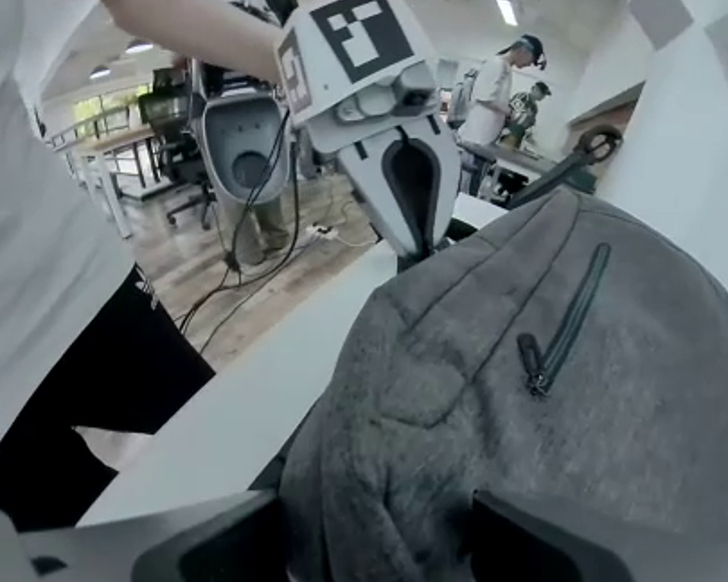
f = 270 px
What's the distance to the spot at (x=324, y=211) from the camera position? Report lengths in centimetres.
around 222.9 centimetres
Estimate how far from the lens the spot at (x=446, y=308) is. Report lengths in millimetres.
around 148 millimetres
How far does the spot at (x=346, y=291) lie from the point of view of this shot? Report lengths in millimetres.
around 230 millimetres
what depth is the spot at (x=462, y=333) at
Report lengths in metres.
around 0.138 metres
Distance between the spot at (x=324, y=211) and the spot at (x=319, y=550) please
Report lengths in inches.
around 90.9 inches
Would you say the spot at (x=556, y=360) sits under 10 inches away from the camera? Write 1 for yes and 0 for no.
1
